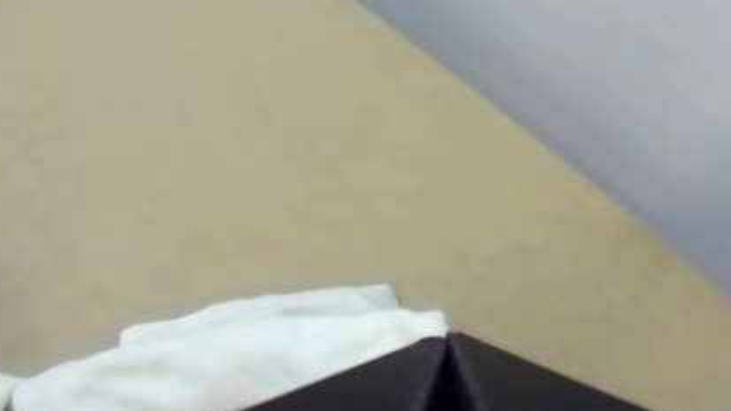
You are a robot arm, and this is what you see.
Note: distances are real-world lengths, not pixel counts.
How far do you reckon pixel (547, 108) is from pixel (153, 248)? No need to be exact.
=> 13 inches
Work out how far pixel (39, 317) is from the camera's viewpoint. No need to be exact.
=> 12 inches
Between pixel (702, 320) and pixel (601, 111), what's closest to the camera?
=> pixel (702, 320)
How far from the camera would you say pixel (547, 108) is? No need to be exact.
=> 19 inches
is pixel (642, 123) further away than 20 inches from cam
Reply YES or NO.
=> NO
From where this photo was taken, how far away is pixel (712, 313)? No need to be exact.
=> 13 inches
Please tell me the depth of pixel (153, 248) as seen from the camera. No need to be exact.
=> 13 inches
